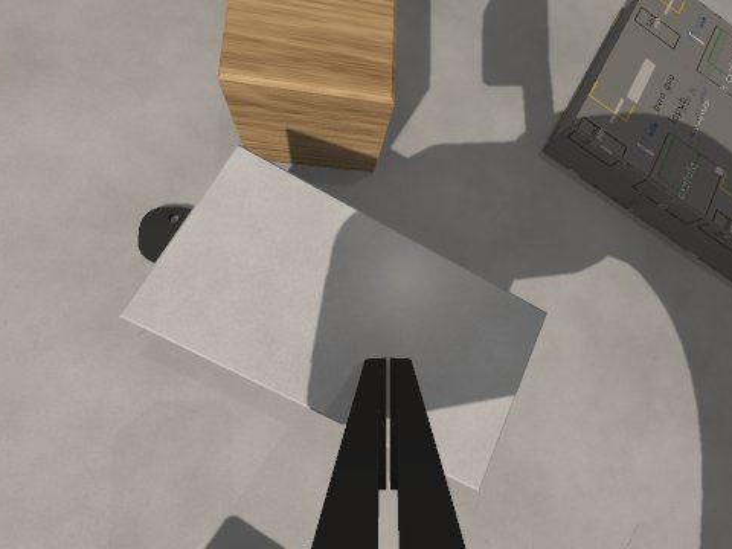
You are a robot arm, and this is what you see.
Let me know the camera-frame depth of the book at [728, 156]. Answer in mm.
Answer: 187 mm
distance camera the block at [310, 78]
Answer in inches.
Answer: 5.2 in
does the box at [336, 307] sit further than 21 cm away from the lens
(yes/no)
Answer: No
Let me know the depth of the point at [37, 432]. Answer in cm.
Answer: 15.6 cm
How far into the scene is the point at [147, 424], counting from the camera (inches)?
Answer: 6.3 in
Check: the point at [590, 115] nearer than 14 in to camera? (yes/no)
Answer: Yes
